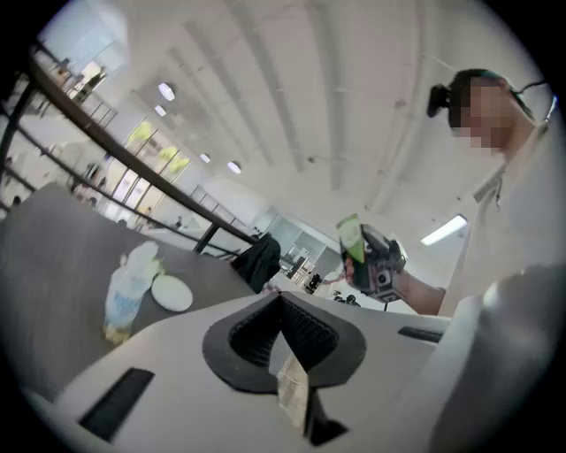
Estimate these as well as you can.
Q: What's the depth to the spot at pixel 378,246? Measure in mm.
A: 224 mm
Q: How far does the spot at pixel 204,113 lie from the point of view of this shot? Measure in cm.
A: 292 cm
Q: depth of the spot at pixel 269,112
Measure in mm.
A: 2314 mm
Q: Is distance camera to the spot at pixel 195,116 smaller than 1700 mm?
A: no
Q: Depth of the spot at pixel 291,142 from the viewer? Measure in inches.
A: 111 in
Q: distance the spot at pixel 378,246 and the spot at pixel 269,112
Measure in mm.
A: 3197 mm
